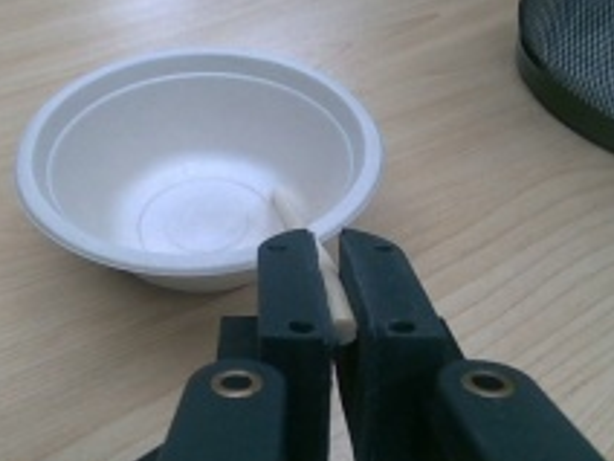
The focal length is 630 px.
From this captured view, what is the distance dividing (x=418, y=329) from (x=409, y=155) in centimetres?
22.9

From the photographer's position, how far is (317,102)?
0.250 meters

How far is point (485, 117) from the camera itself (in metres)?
0.330

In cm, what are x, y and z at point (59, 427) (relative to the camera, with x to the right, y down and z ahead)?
(-7.8, 6.2, 19.1)

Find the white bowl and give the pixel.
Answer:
(198, 163)

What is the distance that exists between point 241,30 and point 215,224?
0.179 metres

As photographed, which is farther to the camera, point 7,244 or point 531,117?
point 531,117

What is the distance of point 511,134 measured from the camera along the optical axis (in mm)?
320

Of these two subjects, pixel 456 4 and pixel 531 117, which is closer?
pixel 531 117

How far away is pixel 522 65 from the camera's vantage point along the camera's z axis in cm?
35.5

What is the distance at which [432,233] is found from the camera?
0.266 m

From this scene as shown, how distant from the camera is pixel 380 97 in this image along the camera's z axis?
338 millimetres

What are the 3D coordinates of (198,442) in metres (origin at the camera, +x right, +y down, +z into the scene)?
(-0.011, 0.021, 0.061)

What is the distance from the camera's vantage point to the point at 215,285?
0.224m

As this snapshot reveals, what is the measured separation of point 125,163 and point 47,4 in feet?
0.673

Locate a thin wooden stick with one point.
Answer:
(328,282)

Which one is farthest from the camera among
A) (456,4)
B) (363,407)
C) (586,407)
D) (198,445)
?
(456,4)

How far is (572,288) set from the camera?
0.249m

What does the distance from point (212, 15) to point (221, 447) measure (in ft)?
1.215
